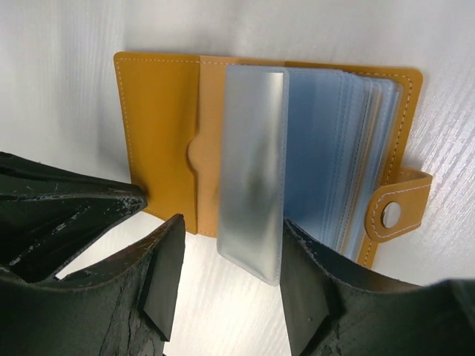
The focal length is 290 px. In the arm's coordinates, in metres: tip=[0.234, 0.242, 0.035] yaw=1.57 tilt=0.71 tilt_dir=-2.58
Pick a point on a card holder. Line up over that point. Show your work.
Card holder: pixel (171, 93)
Going straight down, the gripper lands at: (230, 219)
Offset right in the image ≈ -0.043 m
Offset up in the image ≈ 0.062 m
Image right, in the arm's axes = (cos(yaw), sin(yaw)) = (cos(1.57), sin(1.57)) = (0.001, 1.000)
Image up, in the arm's axes = (-sin(yaw), cos(yaw)) = (-1.000, 0.001)
Move = offset right × image right + offset up × image up = -0.043 × (0.001, 1.000) + 0.062 × (-1.000, 0.001) = (-0.062, -0.043) m
Goal = tip + move = (0.234, 0.242) + (-0.062, -0.043) = (0.172, 0.199) m
Length of the move = √((-0.062)² + (-0.043)²) = 0.075 m
Lined up before moving (within 0.02 m)? 0.075 ≥ 0.02, so no
